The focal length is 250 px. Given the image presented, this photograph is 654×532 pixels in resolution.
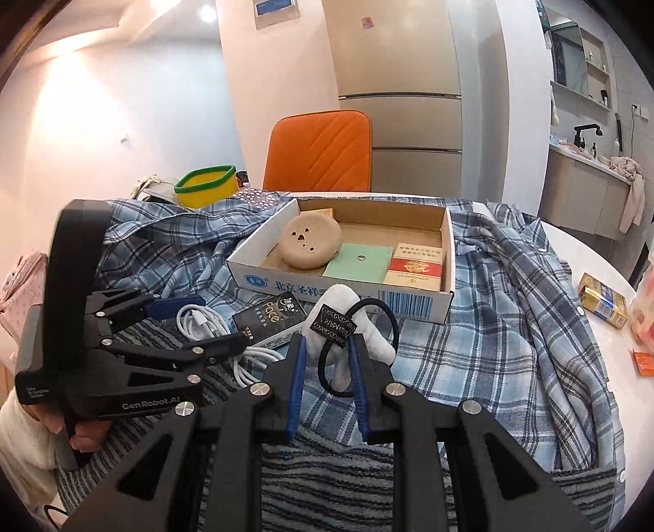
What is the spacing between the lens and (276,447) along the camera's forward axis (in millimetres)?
134

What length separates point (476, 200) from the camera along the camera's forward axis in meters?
1.427

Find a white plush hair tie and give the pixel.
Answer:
(348, 323)

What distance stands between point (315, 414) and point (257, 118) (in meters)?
1.888

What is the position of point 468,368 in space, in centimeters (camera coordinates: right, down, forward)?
(11.9, 7.7, 17.7)

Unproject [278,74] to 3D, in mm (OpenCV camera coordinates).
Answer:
(-319, -1341, 1252)

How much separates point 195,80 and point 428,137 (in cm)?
297.2

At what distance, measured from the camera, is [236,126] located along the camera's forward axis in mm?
1576

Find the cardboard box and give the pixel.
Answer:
(350, 289)

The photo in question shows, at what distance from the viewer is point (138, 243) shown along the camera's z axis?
0.292 m

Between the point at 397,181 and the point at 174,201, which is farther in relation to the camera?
the point at 397,181

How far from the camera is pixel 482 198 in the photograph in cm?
130.1

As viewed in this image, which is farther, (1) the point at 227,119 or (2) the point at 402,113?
(1) the point at 227,119

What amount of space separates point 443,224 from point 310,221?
0.616 feet

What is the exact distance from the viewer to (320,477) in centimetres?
10.4

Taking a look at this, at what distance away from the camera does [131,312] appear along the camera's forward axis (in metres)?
0.155

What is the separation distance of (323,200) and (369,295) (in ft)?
0.720

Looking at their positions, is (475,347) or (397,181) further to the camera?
(397,181)

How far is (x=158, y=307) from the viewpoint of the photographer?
18.1 cm
